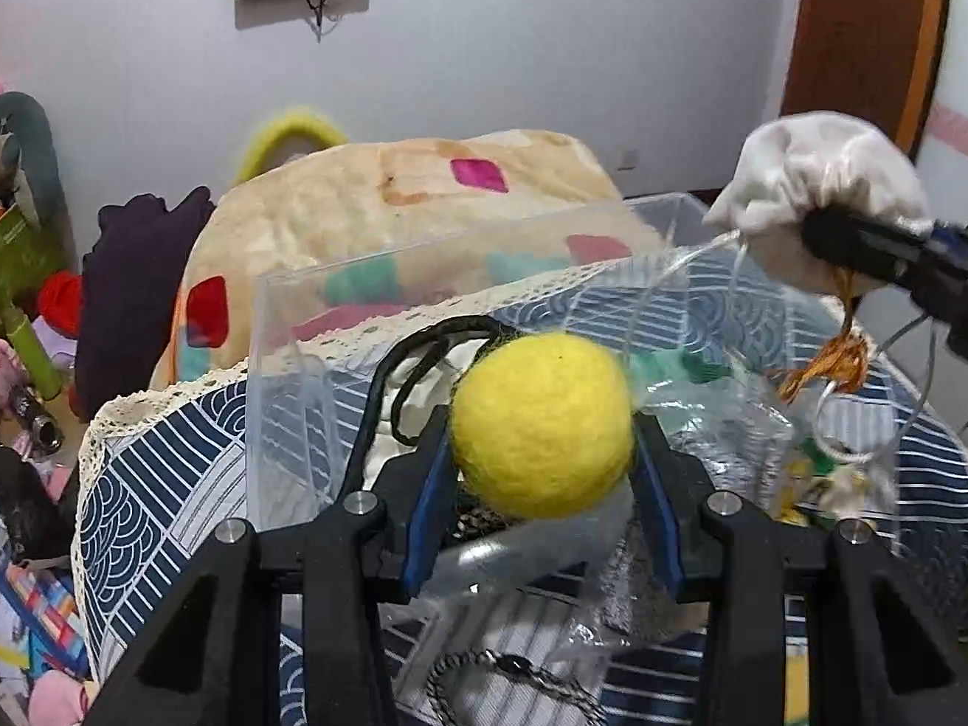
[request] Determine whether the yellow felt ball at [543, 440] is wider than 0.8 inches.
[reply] yes
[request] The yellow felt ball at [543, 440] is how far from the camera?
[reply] 3.5 inches
